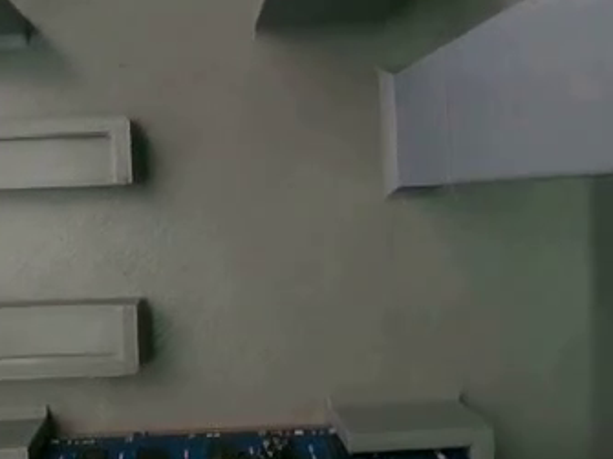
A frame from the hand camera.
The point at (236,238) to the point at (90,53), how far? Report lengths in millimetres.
62
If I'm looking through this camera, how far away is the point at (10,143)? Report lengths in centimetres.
17.4
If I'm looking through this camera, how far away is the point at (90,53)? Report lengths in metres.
0.184
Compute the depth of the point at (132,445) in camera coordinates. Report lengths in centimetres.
18.4
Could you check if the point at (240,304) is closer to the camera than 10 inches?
yes
